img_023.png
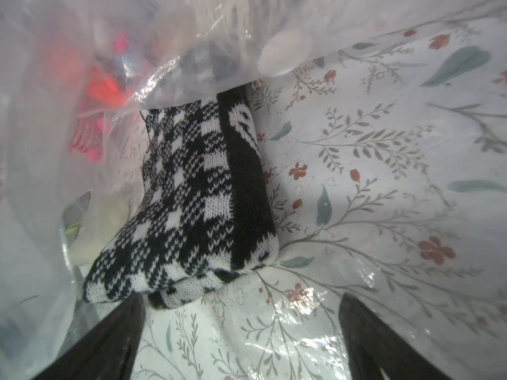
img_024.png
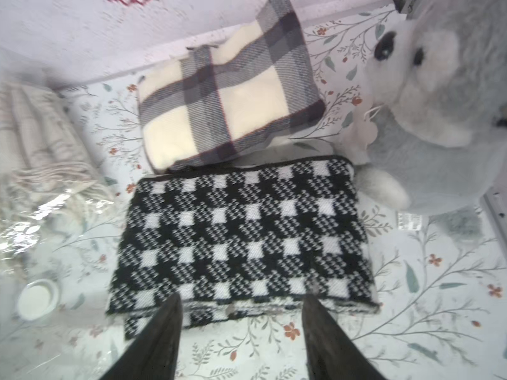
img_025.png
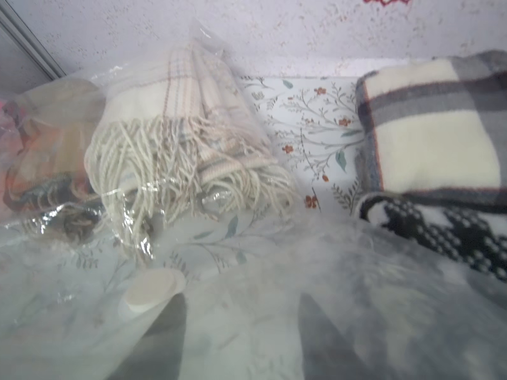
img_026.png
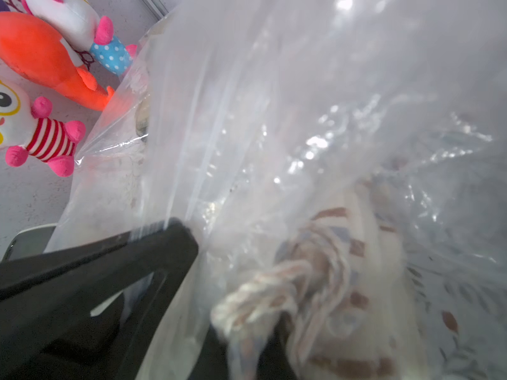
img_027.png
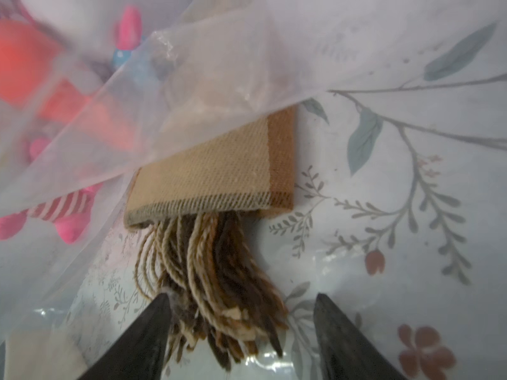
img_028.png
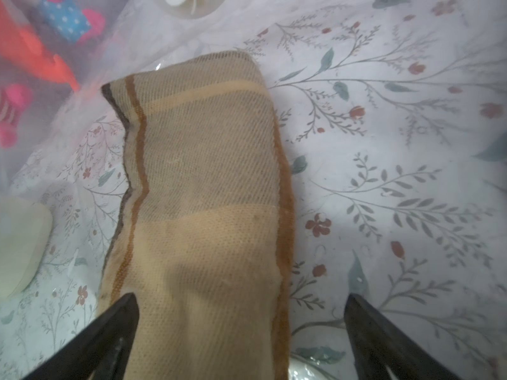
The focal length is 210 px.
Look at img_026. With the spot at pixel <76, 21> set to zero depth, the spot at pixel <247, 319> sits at -11.4 in.
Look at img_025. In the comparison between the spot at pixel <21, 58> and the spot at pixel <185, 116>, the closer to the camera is the spot at pixel <185, 116>.
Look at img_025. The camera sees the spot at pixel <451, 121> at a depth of 8.6 in.
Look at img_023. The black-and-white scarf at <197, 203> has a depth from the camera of 6.5 in.
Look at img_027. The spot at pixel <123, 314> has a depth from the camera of 8.8 in.
